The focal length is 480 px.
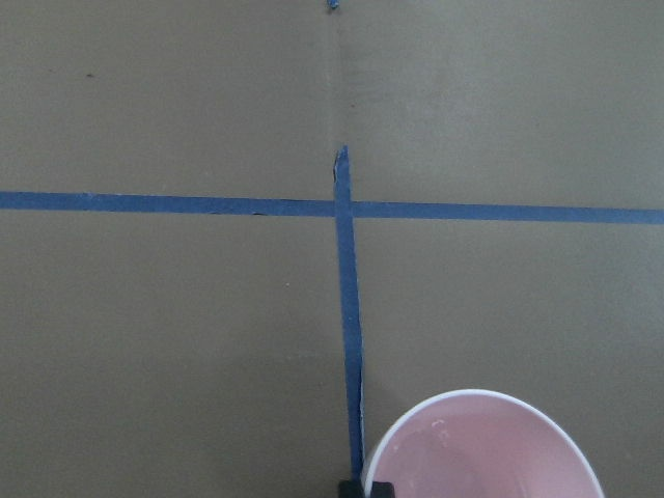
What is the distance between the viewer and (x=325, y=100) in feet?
0.962

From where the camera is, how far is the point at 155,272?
241mm

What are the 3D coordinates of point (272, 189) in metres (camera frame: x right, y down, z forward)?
(-0.033, -0.035, 0.267)

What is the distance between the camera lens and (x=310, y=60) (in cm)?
30.2

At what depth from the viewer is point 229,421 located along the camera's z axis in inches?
8.77

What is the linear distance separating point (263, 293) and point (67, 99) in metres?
0.154

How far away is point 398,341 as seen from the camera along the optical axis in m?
0.249

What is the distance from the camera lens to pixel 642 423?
10.03 inches

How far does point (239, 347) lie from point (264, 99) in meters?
0.146

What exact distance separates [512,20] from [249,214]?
242 millimetres

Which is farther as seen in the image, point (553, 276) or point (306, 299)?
point (553, 276)

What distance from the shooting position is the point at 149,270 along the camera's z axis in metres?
0.240

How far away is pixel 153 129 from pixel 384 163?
132mm

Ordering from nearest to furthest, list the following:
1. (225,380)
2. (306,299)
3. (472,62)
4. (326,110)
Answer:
(225,380)
(306,299)
(326,110)
(472,62)

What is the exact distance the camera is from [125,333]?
0.228 meters

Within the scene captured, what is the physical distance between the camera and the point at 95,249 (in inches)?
9.43

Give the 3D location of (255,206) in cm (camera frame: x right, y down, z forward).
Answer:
(-4.2, -2.4, 26.2)

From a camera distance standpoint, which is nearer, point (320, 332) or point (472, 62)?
point (320, 332)

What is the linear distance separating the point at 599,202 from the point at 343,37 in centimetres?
19.3

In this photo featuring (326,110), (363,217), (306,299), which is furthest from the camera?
(326,110)

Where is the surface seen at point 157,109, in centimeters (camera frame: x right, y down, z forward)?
(-9.9, -8.0, 27.2)

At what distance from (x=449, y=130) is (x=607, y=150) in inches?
4.29

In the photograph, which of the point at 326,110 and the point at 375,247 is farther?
the point at 326,110
